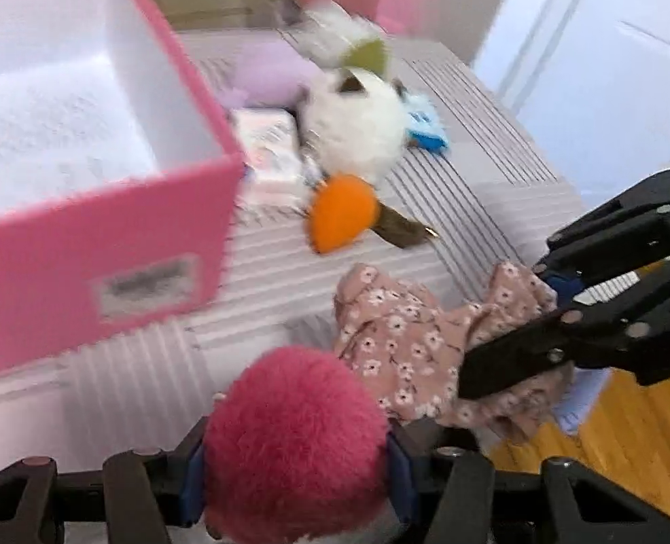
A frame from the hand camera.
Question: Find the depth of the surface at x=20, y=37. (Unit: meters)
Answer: That's 0.326 m.

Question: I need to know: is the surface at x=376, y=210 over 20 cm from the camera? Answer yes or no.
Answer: yes

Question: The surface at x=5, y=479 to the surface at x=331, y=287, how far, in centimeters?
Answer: Approximately 24.7 cm.

